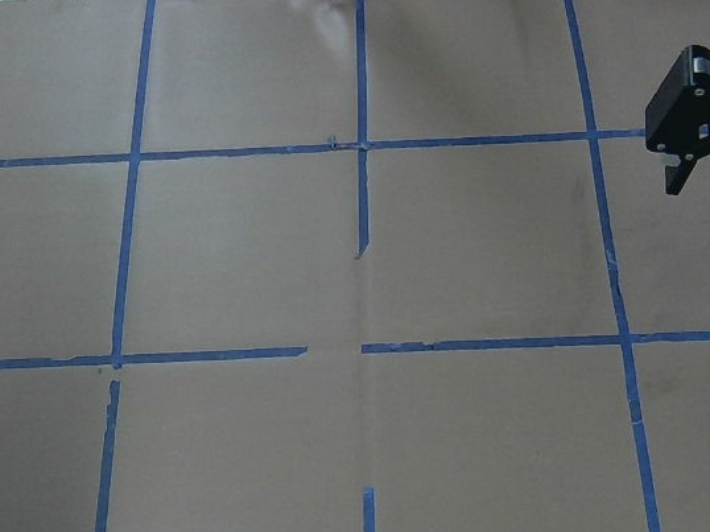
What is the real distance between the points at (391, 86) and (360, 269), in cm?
23.5
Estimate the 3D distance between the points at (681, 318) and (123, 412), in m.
0.537
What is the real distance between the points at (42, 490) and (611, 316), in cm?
55.7
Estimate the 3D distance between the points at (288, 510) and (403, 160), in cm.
39.2
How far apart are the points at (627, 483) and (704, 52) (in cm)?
43.4
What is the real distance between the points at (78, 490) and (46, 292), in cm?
21.9
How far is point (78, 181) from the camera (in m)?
0.987
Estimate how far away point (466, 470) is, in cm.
82.7
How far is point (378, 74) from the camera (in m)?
1.021
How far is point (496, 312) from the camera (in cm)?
89.4
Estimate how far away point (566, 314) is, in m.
0.888
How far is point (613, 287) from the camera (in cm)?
89.8
